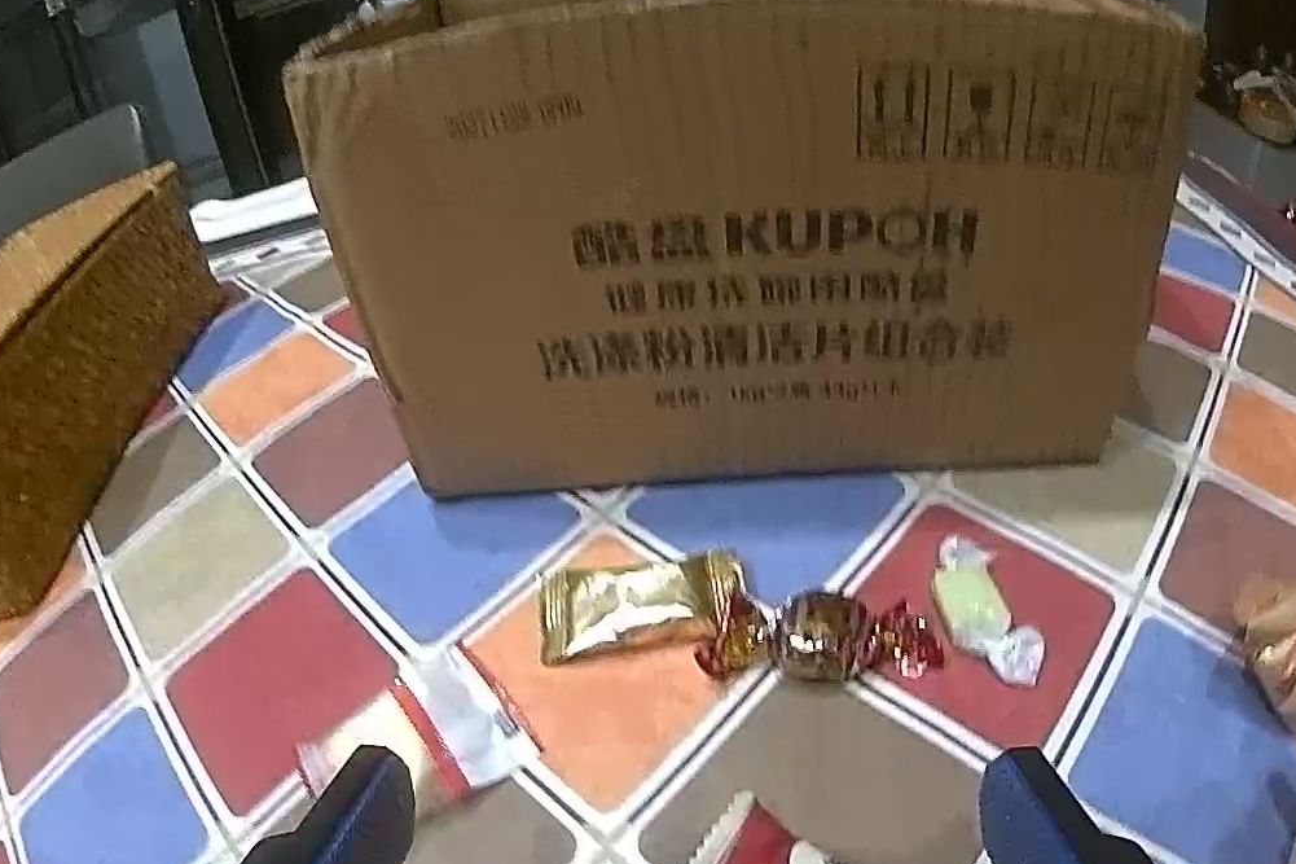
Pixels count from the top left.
Q1. How far does the gold packet at column 593, row 609 extend at its longest? Measure in cm. Digits only.
A1. 5.4

Q2. What's the depth of the cardboard box at column 773, row 206 in this frame? Measure in cm. Digits only.
A2. 18.1

Q3. What's the camera depth reading for the gold packet at column 593, row 609? Measure in cm. Digits only.
A3. 21.7

